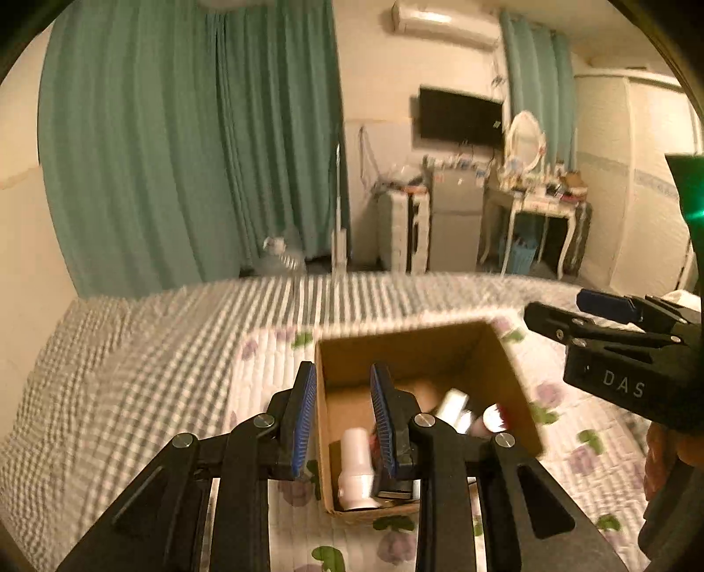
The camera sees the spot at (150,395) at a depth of 27.5 centimetres.
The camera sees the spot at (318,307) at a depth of 50.7 centimetres.
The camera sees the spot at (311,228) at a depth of 217.4 centimetres.
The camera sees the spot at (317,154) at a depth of 188.3 centimetres.
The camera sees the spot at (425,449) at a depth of 6.7 centimetres.
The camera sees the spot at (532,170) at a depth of 169.8 centimetres.
